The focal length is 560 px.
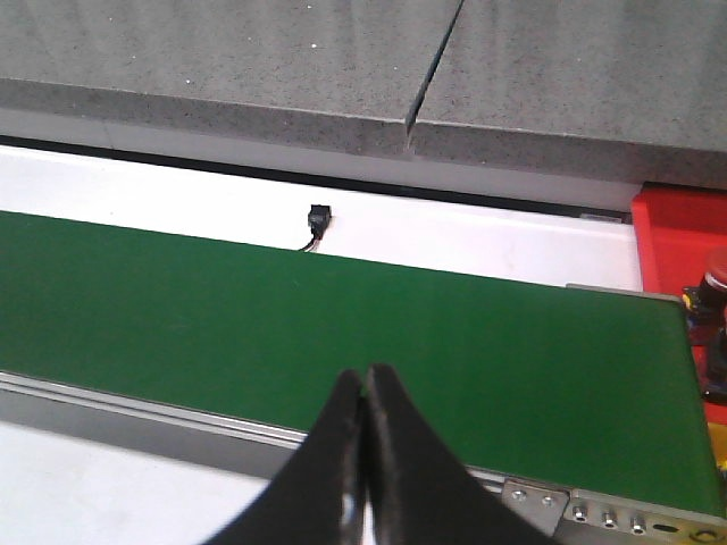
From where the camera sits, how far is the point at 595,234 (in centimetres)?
54.0

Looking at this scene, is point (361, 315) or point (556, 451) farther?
point (361, 315)

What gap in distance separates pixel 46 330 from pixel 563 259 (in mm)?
427

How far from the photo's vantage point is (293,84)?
0.588m

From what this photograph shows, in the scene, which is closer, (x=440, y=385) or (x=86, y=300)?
(x=440, y=385)

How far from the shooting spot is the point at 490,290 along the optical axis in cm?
39.9

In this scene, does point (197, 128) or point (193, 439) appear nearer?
point (193, 439)

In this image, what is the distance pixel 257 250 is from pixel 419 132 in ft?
0.656

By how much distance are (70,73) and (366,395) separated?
0.661 m

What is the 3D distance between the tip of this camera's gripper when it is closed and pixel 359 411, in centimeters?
2.5

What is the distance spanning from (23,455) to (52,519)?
59 millimetres

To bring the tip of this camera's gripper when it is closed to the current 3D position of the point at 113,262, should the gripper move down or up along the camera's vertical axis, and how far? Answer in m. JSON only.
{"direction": "up", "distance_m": 0.029}

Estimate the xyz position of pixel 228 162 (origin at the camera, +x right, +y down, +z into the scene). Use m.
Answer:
(-0.150, -0.110, 0.638)

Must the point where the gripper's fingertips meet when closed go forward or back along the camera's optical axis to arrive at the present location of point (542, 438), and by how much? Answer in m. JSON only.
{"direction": "forward", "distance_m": 0.199}

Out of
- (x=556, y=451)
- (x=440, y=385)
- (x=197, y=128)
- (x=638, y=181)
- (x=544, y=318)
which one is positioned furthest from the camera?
(x=197, y=128)

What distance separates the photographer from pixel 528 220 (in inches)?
21.96

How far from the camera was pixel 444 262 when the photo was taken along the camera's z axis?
0.521 metres

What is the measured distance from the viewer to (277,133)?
57.4cm

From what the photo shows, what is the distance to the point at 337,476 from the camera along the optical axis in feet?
0.245

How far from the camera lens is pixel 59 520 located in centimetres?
36.3

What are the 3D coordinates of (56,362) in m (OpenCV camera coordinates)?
(-0.199, 0.068, 0.369)

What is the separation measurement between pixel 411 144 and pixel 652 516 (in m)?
0.366

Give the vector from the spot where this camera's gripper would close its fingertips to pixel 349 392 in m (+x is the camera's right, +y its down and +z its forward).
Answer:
(-0.005, -0.008, -0.017)

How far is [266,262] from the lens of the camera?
429 mm

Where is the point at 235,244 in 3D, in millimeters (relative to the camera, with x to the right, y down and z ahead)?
(-99, -12, 446)

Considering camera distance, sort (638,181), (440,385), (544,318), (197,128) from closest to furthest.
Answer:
(440,385) → (544,318) → (638,181) → (197,128)

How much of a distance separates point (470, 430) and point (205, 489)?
0.600 ft
